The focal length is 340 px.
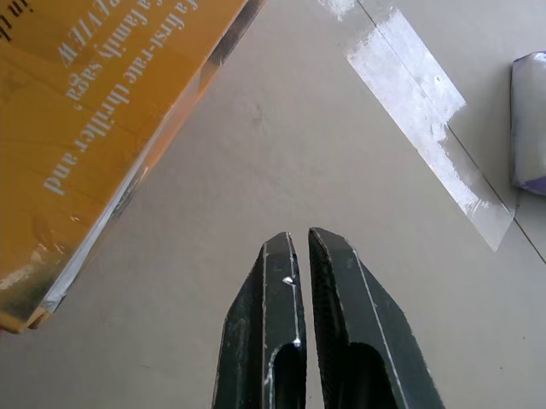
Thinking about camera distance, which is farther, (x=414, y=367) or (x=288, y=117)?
(x=288, y=117)

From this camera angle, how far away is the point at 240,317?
0.211 ft

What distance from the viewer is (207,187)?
13.3 cm

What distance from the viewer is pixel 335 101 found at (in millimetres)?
170

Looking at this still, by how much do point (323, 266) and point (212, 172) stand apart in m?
0.075

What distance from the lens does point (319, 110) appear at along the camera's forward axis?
0.164 m

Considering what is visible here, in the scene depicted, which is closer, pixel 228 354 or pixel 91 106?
pixel 228 354

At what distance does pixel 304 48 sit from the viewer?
0.167 meters

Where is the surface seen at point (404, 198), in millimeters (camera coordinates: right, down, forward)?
(72, -4, 179)

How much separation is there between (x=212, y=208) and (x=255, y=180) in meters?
0.023

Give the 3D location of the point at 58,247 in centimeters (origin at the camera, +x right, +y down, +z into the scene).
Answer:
(-4.6, 0.9, 7.4)

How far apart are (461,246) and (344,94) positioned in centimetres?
10.8

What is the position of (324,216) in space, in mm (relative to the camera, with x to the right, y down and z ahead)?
(26, 5, 155)

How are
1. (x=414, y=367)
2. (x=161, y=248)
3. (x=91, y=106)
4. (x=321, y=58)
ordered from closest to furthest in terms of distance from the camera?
(x=414, y=367)
(x=91, y=106)
(x=161, y=248)
(x=321, y=58)

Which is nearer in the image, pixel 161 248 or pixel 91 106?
pixel 91 106

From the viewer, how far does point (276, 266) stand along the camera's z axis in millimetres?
74

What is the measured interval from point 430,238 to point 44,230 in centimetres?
17.3

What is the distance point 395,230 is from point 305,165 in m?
0.059

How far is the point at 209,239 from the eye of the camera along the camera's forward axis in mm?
129

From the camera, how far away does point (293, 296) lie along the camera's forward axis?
0.222ft

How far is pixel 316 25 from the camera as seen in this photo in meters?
0.173

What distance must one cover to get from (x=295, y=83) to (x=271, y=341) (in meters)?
0.130

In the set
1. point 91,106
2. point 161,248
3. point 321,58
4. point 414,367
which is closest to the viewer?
point 414,367
